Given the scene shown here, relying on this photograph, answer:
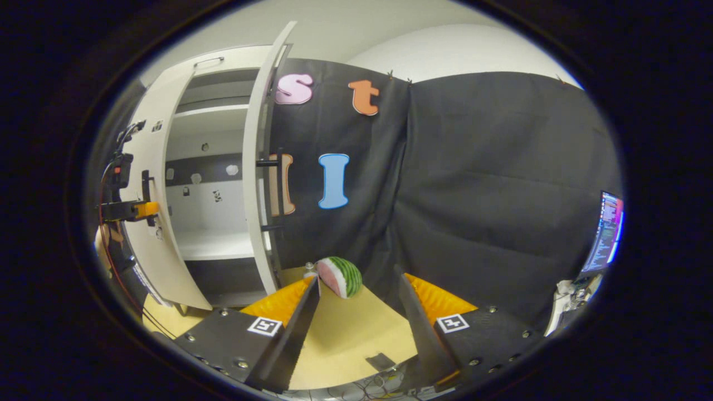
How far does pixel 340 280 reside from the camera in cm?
67.5

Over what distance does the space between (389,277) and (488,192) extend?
92.4cm

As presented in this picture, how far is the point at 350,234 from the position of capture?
98.2 centimetres

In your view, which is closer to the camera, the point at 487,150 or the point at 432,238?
the point at 487,150

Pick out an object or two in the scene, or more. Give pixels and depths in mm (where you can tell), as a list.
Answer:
- shoe cabinet (212, 184): 497 mm
- lit screen (607, 234)
- watermelon slice (340, 275): 693 mm
- desk (351, 333): 482 mm

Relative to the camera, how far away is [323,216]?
2.898ft

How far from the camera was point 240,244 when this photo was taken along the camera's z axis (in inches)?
18.40

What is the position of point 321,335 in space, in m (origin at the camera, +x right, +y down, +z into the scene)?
(-0.130, 0.530, 0.466)

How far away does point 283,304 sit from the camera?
93 mm

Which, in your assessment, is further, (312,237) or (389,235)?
(389,235)

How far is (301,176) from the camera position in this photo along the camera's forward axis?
77.4 centimetres

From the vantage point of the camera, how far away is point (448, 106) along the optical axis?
0.710 m

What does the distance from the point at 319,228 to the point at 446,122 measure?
89.6 centimetres

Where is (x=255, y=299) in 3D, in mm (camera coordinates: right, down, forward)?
(-350, 369, 456)

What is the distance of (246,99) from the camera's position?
1.569 feet

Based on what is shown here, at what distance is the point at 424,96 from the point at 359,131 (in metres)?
0.496

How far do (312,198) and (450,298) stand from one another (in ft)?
2.611

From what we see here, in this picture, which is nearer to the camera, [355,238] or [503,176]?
[503,176]
